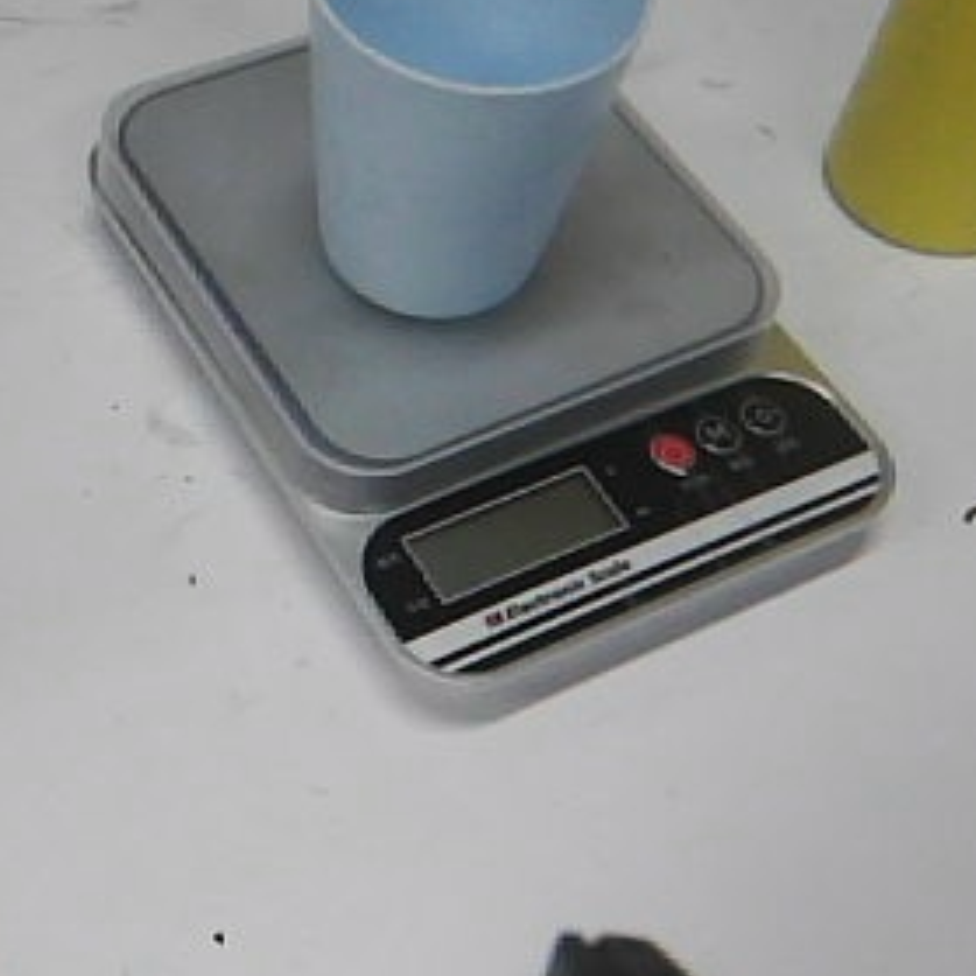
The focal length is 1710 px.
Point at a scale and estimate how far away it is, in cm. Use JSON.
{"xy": [554, 481], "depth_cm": 42.9}
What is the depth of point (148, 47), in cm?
53.6
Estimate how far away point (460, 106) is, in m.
0.358
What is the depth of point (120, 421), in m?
0.455
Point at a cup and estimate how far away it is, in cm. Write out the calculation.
Pixel: (477, 12)
Endpoints: (313, 103), (610, 103)
Size in pixels = 610 − 313 = 297 px
Real size ≈ 6.6 cm
Depth = focal length × real size / size in pixels = 1710 × 6.6 / 297 = 38.0 cm
